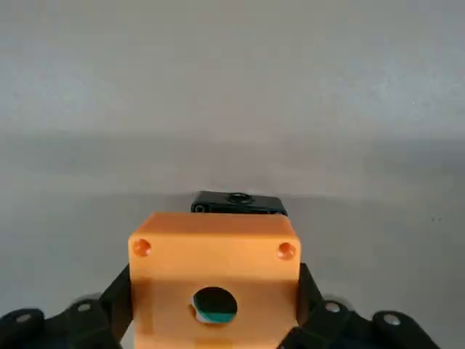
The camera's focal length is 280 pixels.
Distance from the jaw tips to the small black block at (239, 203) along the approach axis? 5.7 cm.
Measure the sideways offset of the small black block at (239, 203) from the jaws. 1.1 cm right.
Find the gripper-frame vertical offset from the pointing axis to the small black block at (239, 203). 2.5 cm up.
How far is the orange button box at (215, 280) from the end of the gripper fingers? 3.1 cm.
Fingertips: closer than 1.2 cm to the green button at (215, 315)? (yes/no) No.
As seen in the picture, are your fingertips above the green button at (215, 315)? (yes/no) Yes.
